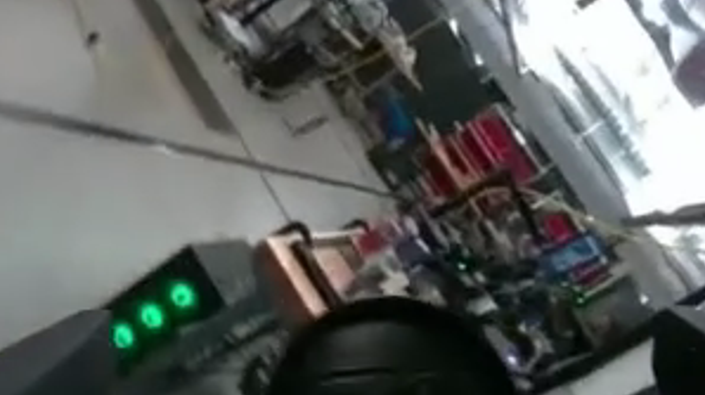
- Tell me the distance from the viewpoint to the surface at column 654, row 79. Measure in m.
- roughly 5.0 m
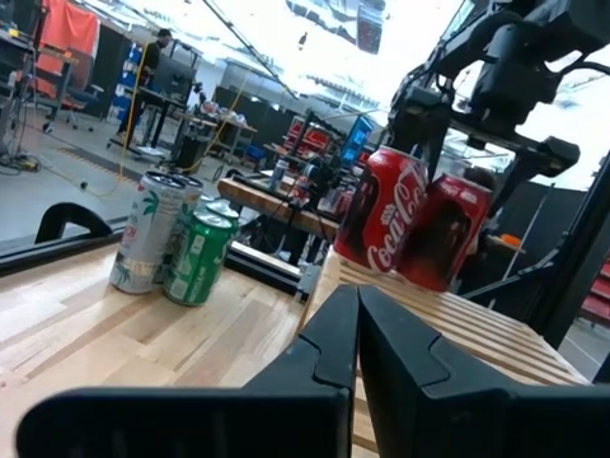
- Tell me the distance from the viewpoint to the surface at column 117, row 144. Measure in m.
- roughly 5.9 m
